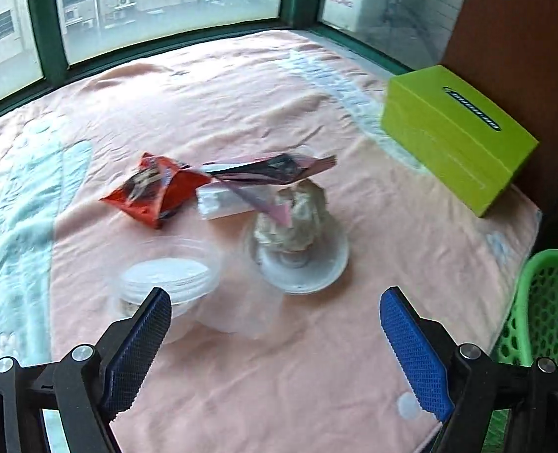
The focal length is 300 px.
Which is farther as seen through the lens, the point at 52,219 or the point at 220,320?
the point at 52,219

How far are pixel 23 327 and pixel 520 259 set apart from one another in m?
0.562

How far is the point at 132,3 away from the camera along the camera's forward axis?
0.442 meters

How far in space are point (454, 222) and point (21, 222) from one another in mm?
513

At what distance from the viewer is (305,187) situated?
0.247 metres

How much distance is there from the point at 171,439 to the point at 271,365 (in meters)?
0.099

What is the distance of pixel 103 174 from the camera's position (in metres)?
0.314

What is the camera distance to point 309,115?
1.394 ft

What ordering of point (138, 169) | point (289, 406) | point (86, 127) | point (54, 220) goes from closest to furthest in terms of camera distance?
point (289, 406) < point (54, 220) < point (138, 169) < point (86, 127)

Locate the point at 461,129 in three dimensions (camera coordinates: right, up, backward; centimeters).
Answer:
(22.1, 11.4, -30.5)

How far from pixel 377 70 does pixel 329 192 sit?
0.420 meters

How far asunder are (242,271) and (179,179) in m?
0.110

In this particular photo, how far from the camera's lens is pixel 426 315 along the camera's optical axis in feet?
0.835

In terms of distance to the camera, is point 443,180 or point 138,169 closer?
point 138,169

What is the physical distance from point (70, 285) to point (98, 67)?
47.7cm

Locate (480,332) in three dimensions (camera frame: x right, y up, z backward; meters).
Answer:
(0.202, -0.109, -0.244)

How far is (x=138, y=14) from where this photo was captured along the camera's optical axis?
1.542 feet

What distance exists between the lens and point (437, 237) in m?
0.312

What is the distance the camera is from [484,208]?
0.326m

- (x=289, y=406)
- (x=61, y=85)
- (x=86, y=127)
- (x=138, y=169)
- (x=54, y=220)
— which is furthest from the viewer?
(x=61, y=85)

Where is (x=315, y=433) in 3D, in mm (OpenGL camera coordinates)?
(28, -155, -188)

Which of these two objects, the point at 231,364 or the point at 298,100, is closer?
the point at 231,364

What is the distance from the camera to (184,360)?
21.2 centimetres
